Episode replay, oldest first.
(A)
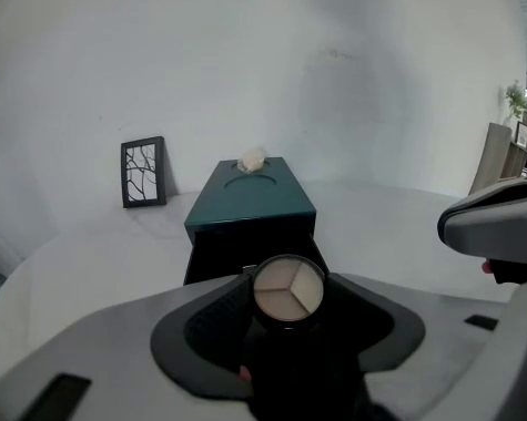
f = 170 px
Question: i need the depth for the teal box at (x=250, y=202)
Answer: 0.209 m

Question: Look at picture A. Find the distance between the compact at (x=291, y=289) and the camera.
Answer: 0.096 m

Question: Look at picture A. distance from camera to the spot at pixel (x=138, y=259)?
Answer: 0.233 m

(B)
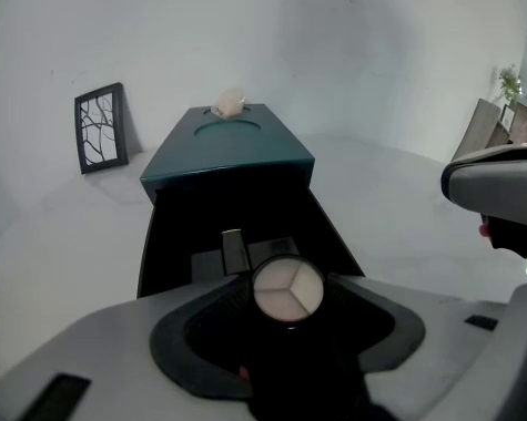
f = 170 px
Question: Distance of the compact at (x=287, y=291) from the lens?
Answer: 0.096 m

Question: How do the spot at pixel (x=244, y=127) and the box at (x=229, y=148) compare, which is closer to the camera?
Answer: the box at (x=229, y=148)

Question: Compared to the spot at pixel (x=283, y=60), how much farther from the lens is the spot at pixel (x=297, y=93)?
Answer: 0.049 m

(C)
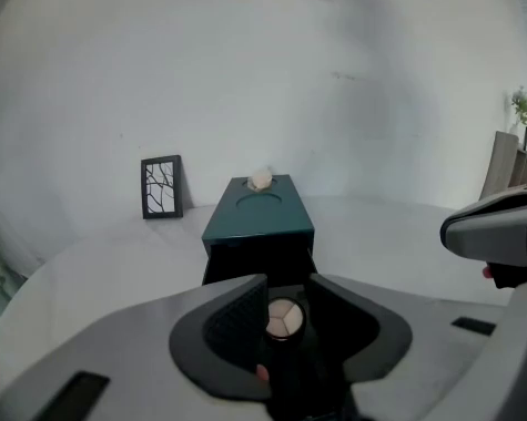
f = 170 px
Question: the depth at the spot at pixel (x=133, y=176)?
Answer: 0.403 m

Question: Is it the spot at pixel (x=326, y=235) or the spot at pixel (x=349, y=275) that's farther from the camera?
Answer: the spot at pixel (x=326, y=235)

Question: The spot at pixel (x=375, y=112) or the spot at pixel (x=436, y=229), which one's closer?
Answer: the spot at pixel (x=436, y=229)

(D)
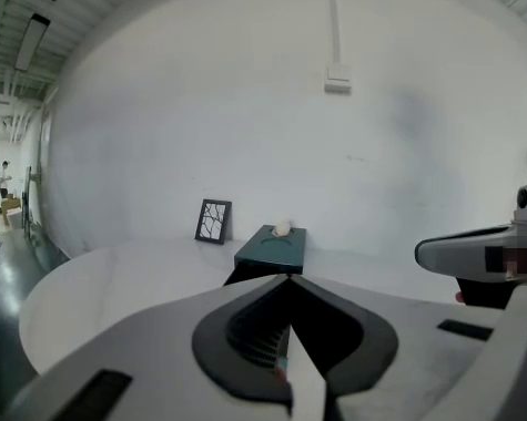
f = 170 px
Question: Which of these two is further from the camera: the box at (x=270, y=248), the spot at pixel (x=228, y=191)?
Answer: the spot at pixel (x=228, y=191)

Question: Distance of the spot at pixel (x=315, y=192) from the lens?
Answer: 0.516 m

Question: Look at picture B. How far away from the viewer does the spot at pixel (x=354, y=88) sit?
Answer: 0.290 m

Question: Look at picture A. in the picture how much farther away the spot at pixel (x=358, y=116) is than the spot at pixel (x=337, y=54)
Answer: 0.076 m

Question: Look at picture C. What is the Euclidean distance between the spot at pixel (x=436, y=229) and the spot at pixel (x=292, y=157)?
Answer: 0.383 m

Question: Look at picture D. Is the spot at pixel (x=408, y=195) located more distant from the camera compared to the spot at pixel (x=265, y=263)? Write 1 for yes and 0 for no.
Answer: 1

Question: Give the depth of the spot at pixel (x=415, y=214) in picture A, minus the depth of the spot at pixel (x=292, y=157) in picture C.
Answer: -0.130 m

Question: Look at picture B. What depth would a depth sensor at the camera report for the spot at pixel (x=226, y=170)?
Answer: 0.130 m

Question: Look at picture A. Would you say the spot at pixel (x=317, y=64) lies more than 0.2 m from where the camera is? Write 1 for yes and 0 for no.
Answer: 1

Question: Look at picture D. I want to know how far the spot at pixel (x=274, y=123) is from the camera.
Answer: 0.505 m

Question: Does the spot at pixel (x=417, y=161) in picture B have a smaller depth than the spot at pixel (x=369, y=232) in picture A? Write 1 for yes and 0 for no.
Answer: 0

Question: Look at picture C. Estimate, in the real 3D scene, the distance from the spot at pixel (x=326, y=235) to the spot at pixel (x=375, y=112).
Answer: 0.347 m

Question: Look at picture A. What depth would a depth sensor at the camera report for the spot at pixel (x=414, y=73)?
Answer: 0.258 m

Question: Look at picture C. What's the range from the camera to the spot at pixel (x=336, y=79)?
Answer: 0.298 m

